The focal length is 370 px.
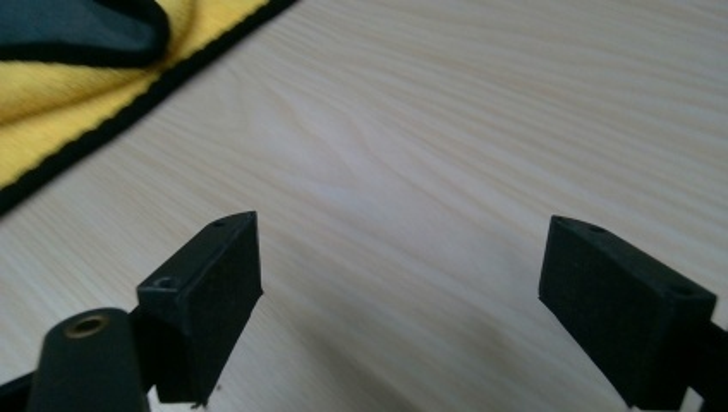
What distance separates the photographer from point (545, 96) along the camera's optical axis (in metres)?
0.168

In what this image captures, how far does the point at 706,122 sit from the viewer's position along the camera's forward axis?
15.6 centimetres

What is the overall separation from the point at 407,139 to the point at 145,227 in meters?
0.110

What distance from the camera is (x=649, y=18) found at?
0.626 feet

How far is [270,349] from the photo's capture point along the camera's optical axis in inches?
4.67

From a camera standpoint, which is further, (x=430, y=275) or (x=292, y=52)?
(x=292, y=52)

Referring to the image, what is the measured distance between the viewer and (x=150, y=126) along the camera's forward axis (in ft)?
0.553

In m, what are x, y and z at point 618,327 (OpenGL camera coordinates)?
(0.049, -0.023, -0.071)

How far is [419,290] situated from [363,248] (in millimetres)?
25

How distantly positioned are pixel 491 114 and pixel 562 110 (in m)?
0.031

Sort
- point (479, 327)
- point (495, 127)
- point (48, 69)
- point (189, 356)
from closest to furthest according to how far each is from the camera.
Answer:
1. point (189, 356)
2. point (479, 327)
3. point (495, 127)
4. point (48, 69)

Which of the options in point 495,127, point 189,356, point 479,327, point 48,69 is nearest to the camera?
point 189,356

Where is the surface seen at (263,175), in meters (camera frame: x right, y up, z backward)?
(-0.041, 0.012, -0.152)

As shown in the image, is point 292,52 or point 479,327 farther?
point 292,52

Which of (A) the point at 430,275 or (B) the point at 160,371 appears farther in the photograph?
(A) the point at 430,275

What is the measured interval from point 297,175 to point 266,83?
58mm

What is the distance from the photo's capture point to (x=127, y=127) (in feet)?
0.552

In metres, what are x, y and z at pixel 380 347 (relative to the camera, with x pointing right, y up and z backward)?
(0.005, -0.045, -0.118)

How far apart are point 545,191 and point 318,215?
3.45 inches

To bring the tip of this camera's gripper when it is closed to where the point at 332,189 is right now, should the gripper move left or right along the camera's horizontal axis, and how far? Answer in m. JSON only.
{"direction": "left", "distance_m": 0.021}

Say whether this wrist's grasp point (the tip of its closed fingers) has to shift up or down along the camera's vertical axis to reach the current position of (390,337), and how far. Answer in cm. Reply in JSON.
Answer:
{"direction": "down", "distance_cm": 3.6}

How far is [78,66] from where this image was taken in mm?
183

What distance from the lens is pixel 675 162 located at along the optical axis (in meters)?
0.147

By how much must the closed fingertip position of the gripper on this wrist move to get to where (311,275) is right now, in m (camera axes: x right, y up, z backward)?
(-0.027, -0.018, -0.018)

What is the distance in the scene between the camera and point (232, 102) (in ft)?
0.571

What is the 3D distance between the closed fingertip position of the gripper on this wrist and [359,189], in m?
0.039

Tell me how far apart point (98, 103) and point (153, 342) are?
16.0cm
